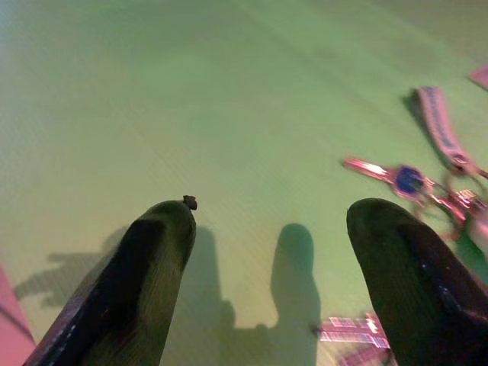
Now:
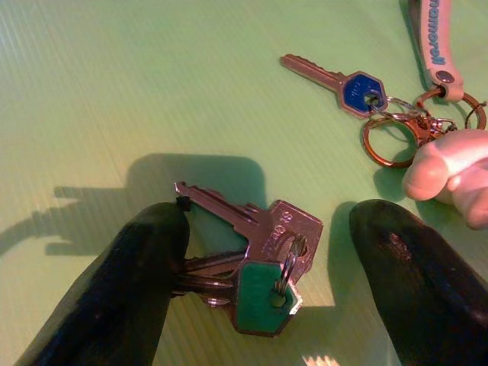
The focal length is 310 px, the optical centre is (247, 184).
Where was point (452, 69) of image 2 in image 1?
[463, 151]
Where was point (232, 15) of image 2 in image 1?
[294, 131]
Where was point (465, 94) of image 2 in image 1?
[480, 171]
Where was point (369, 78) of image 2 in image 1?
[410, 169]
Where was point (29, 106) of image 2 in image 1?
hidden
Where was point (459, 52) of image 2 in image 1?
[459, 135]
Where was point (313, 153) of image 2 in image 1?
hidden
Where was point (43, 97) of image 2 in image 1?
hidden
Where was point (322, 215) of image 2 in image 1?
hidden
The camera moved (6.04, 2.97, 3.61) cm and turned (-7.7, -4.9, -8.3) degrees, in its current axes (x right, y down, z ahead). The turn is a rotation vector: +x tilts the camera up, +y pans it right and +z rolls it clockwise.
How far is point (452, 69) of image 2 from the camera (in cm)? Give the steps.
Same point in image 1: (463, 151)
Lens distortion: small
Corrected for the turn = (463, 151) rotated by (7.7, 4.9, 8.3) degrees = (515, 141)
Shift in y = 141 - 69 = 72 px
Pixels from centre = 141 - 184 = -43 px
Depth = (focal length * move down - pixels from centre * move ahead) / shift = (310 * 2.97 - (-43) * 3.61) / 72 = (920.7 - (-155.23)) / 72 = 1075.93 / 72 = 14.9 cm
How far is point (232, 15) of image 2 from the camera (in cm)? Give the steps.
Same point in image 1: (294, 131)
Lens distortion: small
Corrected for the turn = (294, 131) rotated by (7.7, 4.9, 8.3) degrees = (334, 95)
Shift in x = 334 - 232 = 102 px
Pixels from centre = 334 - 247 = 87 px
Depth = (focal length * move right - pixels from centre * move ahead) / shift = (310 * 6.04 - 87 * 3.61) / 102 = (1872.4 - 314.07) / 102 = 1558.33 / 102 = 15.3 cm
